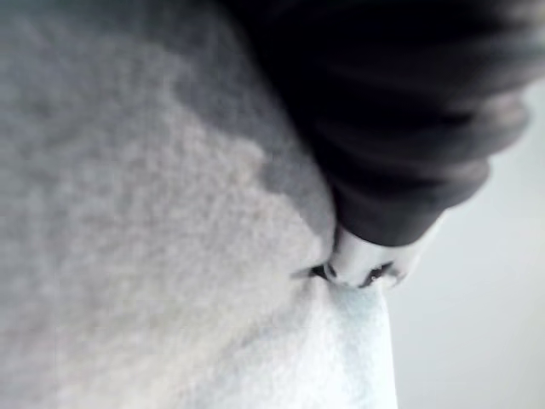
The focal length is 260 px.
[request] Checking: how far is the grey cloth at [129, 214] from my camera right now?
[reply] The camera is separated from the grey cloth at [129, 214] by 5.2cm.
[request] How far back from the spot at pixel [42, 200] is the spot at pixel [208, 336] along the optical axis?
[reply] Behind the spot at pixel [42, 200], at a greater camera distance, sits the spot at pixel [208, 336], by 2.8cm.
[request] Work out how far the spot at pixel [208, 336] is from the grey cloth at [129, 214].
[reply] Measured in 3D, the distance from the spot at pixel [208, 336] to the grey cloth at [129, 214] is 4.1cm.
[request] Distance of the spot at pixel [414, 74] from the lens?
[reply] The distance between the lens and the spot at pixel [414, 74] is 4.4cm.
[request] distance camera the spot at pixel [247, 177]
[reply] The spot at pixel [247, 177] is at a depth of 6.4cm.
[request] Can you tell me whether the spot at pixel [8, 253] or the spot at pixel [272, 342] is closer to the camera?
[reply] Of the spot at pixel [8, 253] and the spot at pixel [272, 342], the lower depth value goes to the spot at pixel [8, 253].
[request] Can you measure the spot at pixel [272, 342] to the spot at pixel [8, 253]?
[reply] The vector from the spot at pixel [272, 342] to the spot at pixel [8, 253] has a length of 7.2cm.
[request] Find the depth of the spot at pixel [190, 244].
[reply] From the lens, the spot at pixel [190, 244] is about 6.1cm away.
